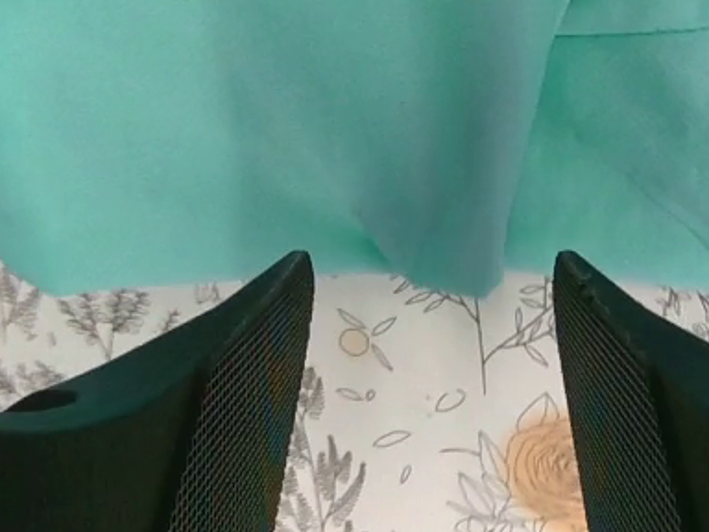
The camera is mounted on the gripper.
Question: What is the depth value of the teal cloth at column 444, row 6, in cm? Tell me briefly.
Answer: Roughly 15.6 cm from the viewpoint.

Question: How far would the fingers have to move in a straight line to touch the fern-patterned cloth at column 431, row 495, in cm? Tell me briefly.
Answer: About 11.5 cm.

